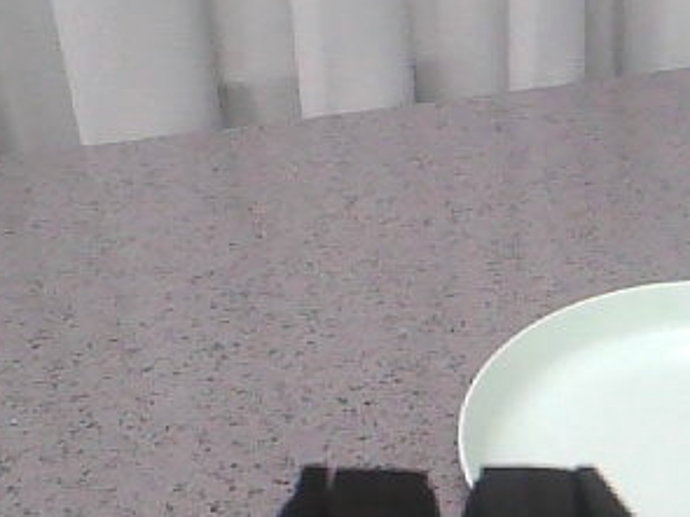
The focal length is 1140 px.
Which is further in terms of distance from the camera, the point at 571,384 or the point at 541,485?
the point at 571,384

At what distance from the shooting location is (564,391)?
41.8cm

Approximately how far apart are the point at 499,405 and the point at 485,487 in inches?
11.63

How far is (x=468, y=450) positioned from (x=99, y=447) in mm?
144

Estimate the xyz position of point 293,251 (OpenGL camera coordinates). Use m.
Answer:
(-0.024, 0.003, -0.552)

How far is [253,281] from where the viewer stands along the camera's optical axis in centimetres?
53.1

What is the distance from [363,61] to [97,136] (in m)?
0.165

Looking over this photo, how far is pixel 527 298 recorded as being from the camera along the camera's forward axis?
1.604 feet

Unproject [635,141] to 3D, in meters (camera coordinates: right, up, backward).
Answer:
(0.159, 0.065, -0.621)

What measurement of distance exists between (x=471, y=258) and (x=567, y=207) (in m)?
0.066

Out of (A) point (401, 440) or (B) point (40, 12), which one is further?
(B) point (40, 12)

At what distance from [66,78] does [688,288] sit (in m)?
0.420

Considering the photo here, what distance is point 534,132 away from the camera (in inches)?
25.45

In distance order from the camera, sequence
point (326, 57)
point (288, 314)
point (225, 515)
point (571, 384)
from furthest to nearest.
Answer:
point (326, 57) → point (288, 314) → point (571, 384) → point (225, 515)

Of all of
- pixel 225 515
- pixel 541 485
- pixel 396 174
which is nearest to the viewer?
pixel 541 485

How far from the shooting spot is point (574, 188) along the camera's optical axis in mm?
577

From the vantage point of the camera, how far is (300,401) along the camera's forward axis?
1.451ft

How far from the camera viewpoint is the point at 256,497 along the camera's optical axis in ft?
1.298

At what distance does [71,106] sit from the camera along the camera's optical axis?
717mm

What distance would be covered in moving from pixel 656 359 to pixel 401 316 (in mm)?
112

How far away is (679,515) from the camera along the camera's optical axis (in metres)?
0.355

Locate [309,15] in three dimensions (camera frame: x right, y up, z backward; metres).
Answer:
(-0.020, 0.142, -0.680)
